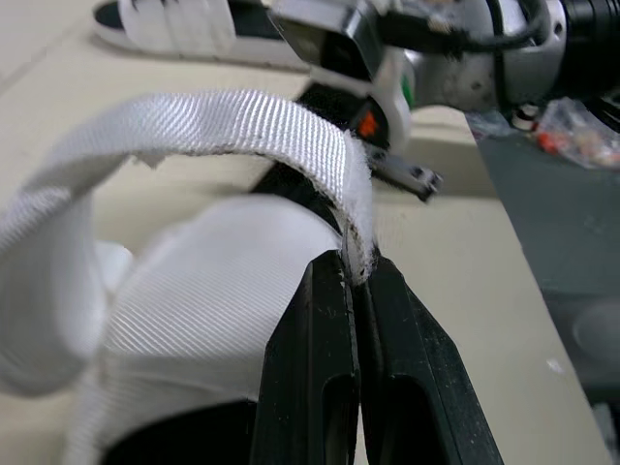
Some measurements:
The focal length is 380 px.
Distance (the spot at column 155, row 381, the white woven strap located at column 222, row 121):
63 millimeters
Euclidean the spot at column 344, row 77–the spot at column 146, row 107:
128 millimeters
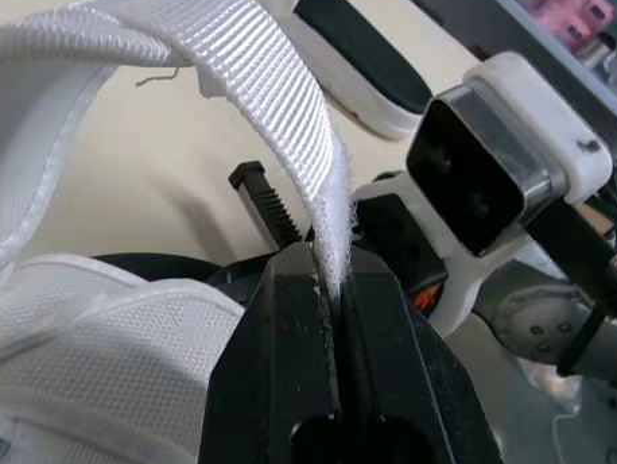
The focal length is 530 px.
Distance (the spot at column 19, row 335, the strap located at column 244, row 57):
77 millimeters
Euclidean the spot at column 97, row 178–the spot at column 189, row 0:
139 millimeters
